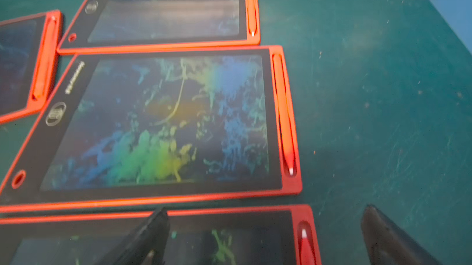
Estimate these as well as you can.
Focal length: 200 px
1. What does the arm have to do, in the gripper's frame, to bring its fingertips to the stylus @ (x=306, y=257)?
1.0 inches to the right, 2.2 inches down, 0.6 inches forward
